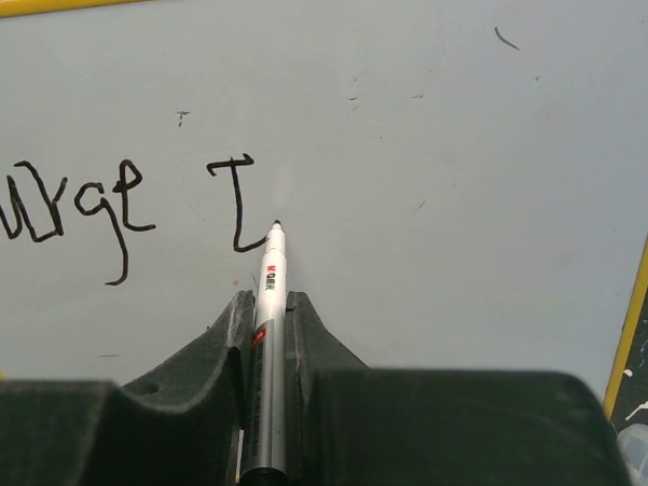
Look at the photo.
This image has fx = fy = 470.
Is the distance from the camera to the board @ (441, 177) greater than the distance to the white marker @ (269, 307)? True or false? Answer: true
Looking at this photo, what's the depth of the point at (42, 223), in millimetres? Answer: approximately 213 mm
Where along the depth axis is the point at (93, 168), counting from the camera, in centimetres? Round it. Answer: approximately 20 cm
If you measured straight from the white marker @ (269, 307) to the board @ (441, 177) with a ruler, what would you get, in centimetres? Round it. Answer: approximately 11 cm
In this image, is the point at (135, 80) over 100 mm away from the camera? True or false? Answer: true
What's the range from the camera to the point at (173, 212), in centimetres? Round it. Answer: approximately 21 cm
